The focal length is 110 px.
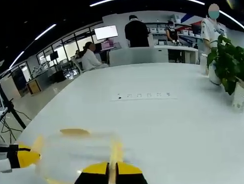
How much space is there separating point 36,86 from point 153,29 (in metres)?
5.453

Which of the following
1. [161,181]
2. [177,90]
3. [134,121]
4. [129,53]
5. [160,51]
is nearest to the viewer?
[161,181]

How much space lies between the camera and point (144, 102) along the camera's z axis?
1.172 feet

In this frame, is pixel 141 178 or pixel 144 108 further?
pixel 144 108

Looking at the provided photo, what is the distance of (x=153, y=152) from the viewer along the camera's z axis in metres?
0.196

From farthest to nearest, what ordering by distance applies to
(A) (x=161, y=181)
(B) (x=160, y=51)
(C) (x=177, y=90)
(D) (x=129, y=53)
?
(B) (x=160, y=51)
(D) (x=129, y=53)
(C) (x=177, y=90)
(A) (x=161, y=181)

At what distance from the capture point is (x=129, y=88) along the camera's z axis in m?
0.466

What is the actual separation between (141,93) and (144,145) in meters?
0.230

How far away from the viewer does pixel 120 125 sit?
0.286 meters

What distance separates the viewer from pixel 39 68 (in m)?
3.827

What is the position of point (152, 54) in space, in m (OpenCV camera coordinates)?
(0.285, -0.349, 0.919)

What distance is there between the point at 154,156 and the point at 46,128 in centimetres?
39.0

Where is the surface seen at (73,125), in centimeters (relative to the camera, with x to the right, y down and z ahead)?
(-16.0, 10.9, 31.0)

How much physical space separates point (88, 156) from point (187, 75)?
592mm

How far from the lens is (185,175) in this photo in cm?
13.2

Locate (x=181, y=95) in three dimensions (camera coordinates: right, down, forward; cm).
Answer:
(23.0, 0.4, 36.4)

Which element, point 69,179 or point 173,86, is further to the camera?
point 173,86

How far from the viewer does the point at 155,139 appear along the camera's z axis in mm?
226

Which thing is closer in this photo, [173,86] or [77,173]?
[77,173]

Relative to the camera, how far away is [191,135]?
211 millimetres

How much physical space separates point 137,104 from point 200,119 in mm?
216

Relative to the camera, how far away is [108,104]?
1.248 ft

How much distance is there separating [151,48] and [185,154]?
0.910 m
